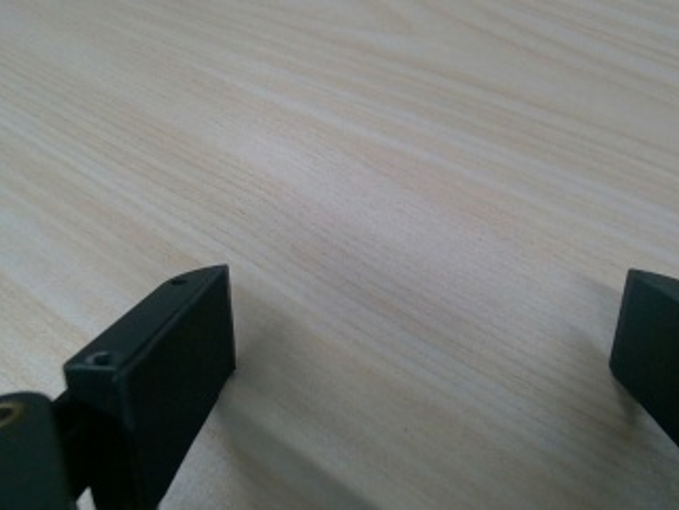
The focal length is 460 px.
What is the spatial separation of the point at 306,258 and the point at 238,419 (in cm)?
4.0

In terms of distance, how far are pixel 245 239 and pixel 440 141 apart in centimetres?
6.1

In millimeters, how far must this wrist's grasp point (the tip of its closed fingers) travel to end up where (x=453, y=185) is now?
31

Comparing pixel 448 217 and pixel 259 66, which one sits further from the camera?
pixel 259 66

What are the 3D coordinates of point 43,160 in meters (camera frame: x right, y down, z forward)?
(-0.083, -0.027, 0.136)

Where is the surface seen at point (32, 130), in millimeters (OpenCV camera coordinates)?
(-89, -36, 142)

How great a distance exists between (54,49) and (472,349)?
0.534 feet

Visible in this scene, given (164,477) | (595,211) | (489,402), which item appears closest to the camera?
(164,477)

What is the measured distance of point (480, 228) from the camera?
0.12 m

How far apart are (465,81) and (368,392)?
0.10m

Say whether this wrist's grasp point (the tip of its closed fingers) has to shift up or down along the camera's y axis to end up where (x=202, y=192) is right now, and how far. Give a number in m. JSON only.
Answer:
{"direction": "up", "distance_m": 0.023}

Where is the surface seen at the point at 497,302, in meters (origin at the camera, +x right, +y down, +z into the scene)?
(0.038, 0.011, 0.107)

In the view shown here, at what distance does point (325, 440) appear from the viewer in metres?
0.10

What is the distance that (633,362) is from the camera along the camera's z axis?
7.8 cm

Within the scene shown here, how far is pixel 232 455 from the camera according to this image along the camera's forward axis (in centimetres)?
9.5

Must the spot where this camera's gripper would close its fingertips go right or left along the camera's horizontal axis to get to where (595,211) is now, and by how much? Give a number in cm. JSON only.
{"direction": "right", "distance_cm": 5.0}

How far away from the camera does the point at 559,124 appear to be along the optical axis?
0.13 meters

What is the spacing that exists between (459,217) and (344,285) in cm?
3.5

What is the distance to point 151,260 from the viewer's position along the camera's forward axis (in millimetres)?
118

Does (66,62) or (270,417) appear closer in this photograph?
(270,417)

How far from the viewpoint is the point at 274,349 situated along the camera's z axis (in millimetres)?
105

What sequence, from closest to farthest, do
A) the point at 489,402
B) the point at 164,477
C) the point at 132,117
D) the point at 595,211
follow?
the point at 164,477 < the point at 489,402 < the point at 595,211 < the point at 132,117

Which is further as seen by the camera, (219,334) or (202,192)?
(202,192)

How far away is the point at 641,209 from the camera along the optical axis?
11.6cm

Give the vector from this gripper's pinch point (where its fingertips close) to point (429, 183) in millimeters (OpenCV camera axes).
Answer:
(7, -26, 13)

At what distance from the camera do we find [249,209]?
0.12 m

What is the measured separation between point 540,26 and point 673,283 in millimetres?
115
